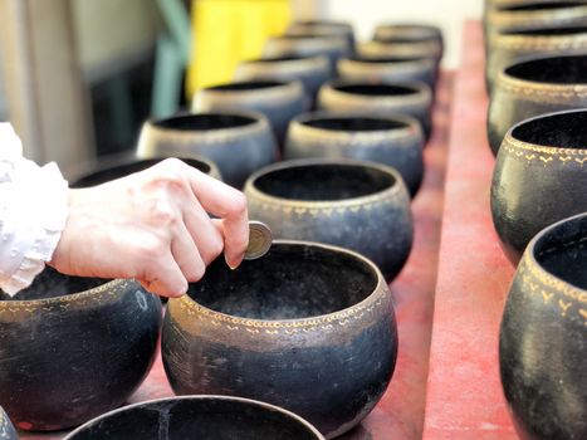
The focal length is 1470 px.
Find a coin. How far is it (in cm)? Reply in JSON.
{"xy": [258, 240], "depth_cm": 104.4}
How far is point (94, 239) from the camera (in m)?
0.924
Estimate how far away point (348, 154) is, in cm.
133.9
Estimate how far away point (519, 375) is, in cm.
81.4
